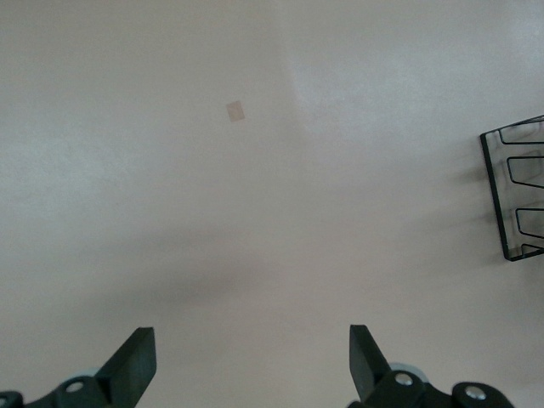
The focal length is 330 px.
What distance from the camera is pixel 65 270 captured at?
57.0cm

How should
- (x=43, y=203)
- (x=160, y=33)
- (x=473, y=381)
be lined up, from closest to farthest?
1. (x=160, y=33)
2. (x=43, y=203)
3. (x=473, y=381)

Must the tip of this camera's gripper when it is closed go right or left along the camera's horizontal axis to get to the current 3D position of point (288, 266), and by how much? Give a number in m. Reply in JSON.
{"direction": "right", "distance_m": 0.034}

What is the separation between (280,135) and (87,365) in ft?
1.762

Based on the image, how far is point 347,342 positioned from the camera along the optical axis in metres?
0.589

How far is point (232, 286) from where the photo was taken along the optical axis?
576 mm

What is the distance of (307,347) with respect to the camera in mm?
591

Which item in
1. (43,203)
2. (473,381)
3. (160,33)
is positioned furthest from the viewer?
(473,381)

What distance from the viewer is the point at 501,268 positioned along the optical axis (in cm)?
57.4

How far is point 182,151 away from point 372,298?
0.414m

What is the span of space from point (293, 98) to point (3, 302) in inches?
24.23

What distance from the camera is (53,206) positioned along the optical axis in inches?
21.85

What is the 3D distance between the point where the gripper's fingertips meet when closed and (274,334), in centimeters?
45.4

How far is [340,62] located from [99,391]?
53.9 cm

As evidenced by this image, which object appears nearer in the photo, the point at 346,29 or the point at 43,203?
the point at 346,29

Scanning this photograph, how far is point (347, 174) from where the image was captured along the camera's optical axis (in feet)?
1.808

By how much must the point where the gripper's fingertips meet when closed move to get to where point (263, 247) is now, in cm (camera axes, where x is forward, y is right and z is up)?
(40.2, -0.8, -0.7)

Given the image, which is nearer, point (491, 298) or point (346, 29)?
point (346, 29)

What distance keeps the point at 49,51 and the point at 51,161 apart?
0.575 feet

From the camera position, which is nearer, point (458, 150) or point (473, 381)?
point (458, 150)

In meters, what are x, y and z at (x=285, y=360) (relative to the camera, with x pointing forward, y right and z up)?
(0.594, 0.019, -0.277)

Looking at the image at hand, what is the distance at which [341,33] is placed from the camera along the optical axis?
0.521m

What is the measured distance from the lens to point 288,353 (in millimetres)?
592

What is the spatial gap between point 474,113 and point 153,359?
23.29 inches

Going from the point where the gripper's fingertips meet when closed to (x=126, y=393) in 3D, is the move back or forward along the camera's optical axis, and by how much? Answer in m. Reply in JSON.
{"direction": "back", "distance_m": 0.043}

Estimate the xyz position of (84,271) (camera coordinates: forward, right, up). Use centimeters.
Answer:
(57.0, -33.2, -11.1)

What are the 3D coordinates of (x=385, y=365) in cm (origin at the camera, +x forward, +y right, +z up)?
(11.6, 3.9, -5.6)
